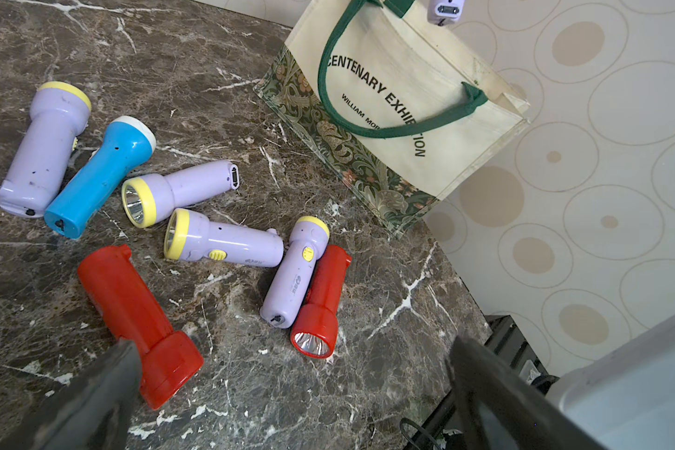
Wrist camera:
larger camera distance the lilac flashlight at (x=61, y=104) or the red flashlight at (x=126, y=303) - The lilac flashlight
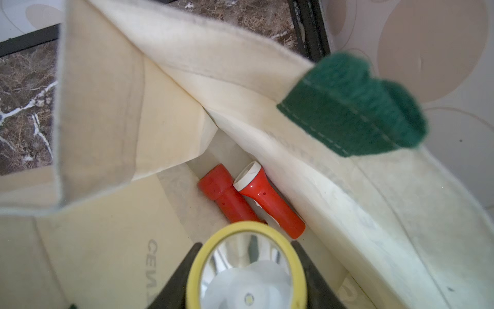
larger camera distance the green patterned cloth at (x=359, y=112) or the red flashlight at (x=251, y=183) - The red flashlight
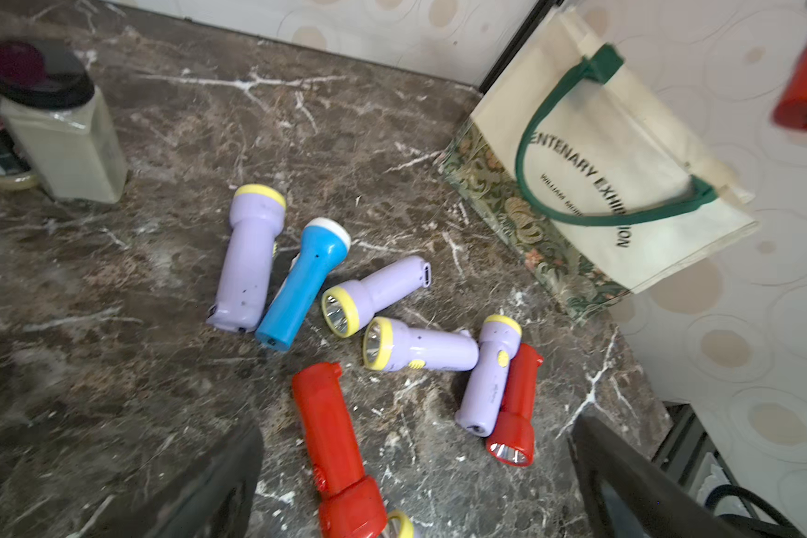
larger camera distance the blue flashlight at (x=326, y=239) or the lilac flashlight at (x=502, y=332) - The lilac flashlight
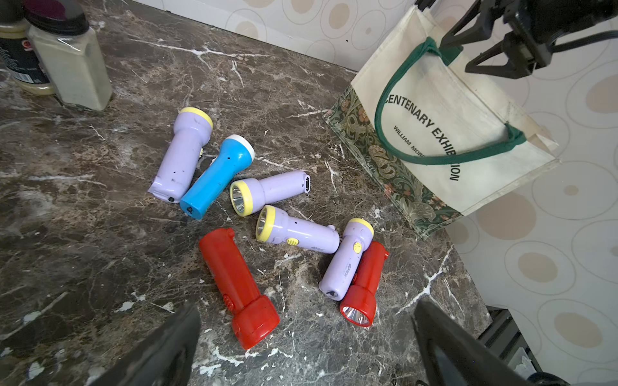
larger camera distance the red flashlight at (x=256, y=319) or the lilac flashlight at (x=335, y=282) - The lilac flashlight
